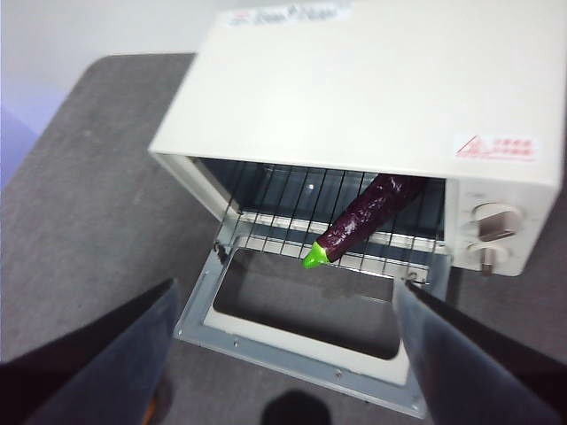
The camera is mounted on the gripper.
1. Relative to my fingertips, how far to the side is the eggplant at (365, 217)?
right by 0.075m
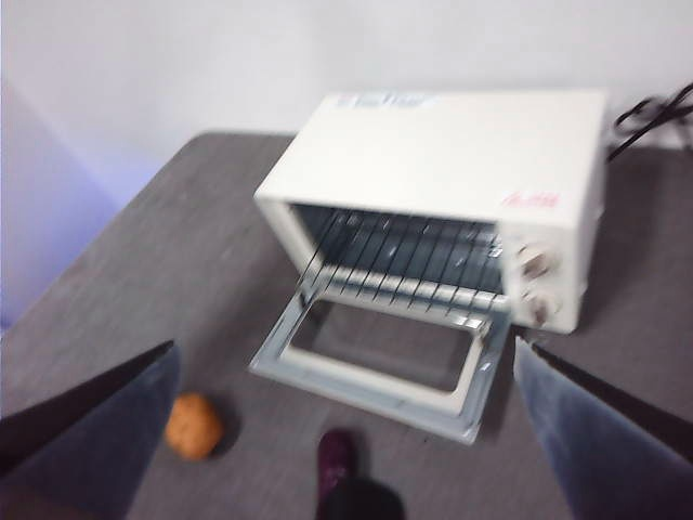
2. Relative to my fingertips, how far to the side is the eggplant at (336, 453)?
left by 0.019m
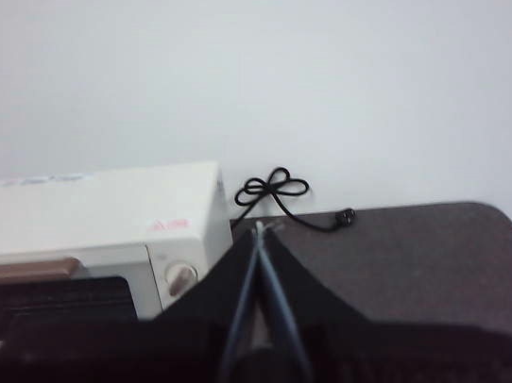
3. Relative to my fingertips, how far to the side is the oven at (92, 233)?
left by 0.195m
